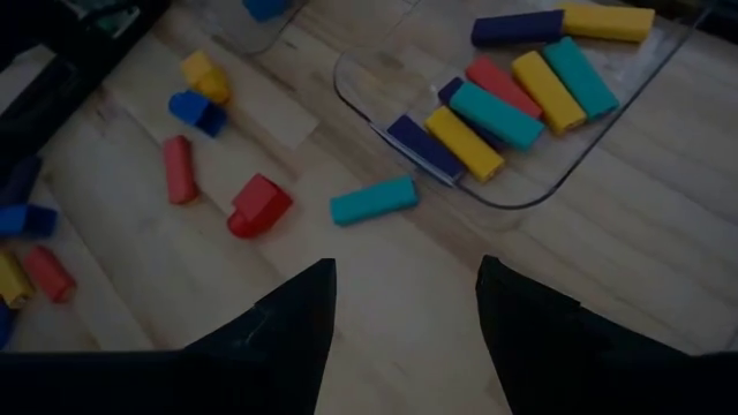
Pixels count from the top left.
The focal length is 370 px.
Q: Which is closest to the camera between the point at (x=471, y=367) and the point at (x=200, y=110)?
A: point at (x=471, y=367)
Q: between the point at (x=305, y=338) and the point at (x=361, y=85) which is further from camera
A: point at (x=361, y=85)
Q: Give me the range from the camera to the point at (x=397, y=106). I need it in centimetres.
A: 36.1
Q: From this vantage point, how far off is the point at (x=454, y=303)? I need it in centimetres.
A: 29.8
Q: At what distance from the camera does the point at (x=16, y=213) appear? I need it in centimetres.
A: 41.7
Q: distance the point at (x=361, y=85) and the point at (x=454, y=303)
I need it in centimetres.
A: 23.0
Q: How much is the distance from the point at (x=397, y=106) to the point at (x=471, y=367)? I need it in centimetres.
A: 23.8
